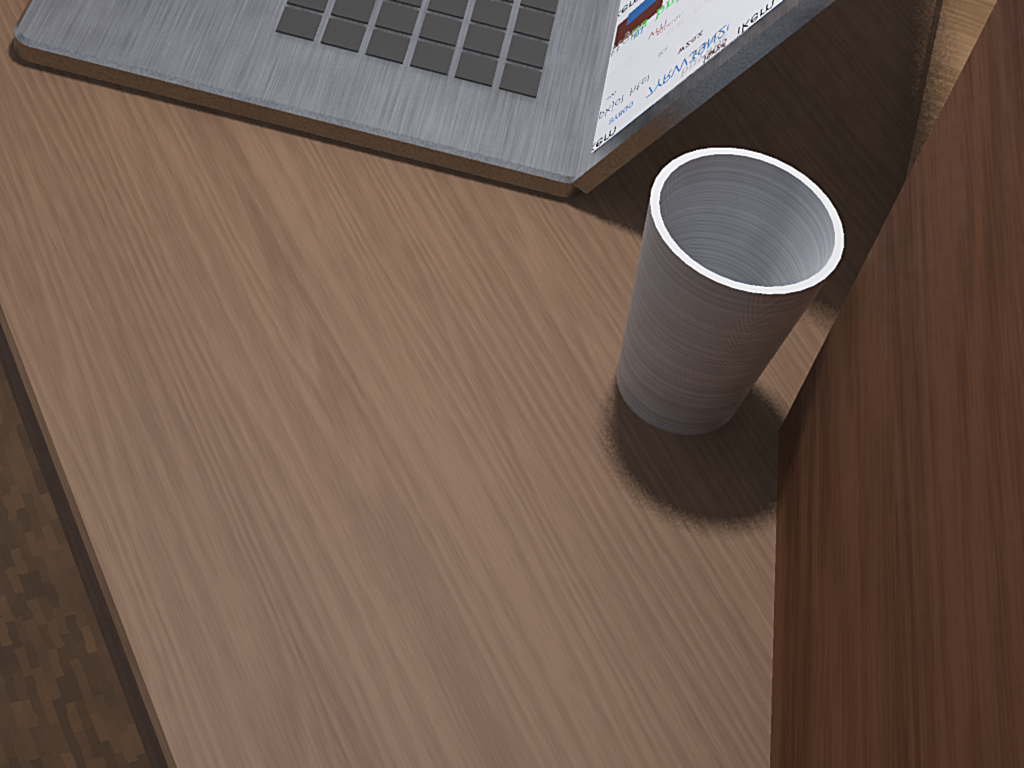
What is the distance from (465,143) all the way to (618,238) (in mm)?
72

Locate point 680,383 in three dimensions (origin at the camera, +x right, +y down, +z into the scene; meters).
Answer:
(0.060, 0.000, 0.625)

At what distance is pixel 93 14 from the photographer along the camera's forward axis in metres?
0.715

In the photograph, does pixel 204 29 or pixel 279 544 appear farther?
pixel 204 29

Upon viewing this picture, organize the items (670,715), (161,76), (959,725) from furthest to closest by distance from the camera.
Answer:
(161,76) > (670,715) > (959,725)

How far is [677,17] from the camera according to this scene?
70.9 cm

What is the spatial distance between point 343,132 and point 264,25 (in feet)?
0.208

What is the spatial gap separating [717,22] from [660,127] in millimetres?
45

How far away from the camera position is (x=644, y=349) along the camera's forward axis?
626 millimetres

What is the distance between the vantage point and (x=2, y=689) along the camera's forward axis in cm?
149.2

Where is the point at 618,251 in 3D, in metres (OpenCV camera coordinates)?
(0.042, -0.053, 0.705)

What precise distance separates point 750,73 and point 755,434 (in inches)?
8.11

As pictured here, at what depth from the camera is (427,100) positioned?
721 millimetres

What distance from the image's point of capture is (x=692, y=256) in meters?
0.648

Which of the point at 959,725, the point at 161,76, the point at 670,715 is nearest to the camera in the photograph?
the point at 959,725

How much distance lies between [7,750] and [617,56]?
961mm

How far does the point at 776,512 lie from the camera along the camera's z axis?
2.091 ft

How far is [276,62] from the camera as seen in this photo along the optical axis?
0.718 m

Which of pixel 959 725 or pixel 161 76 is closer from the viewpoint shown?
pixel 959 725

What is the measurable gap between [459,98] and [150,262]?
0.496 ft

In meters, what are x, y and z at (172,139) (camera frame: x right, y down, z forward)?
(-0.134, -0.096, 0.697)

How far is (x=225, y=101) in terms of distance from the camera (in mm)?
705

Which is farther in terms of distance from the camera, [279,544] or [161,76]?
[161,76]
